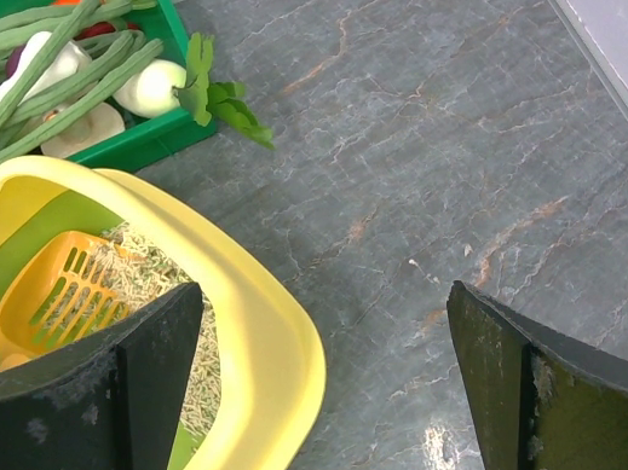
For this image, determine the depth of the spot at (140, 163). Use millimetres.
463 millimetres, roughly.
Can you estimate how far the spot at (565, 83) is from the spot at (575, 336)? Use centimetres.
About 24.1 centimetres, straight-line.
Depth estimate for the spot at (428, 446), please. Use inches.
It's 13.9 inches away.
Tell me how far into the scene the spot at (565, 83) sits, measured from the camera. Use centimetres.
Its depth is about 44.3 centimetres.
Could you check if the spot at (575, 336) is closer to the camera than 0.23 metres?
No
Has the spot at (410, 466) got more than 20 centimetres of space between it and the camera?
Yes
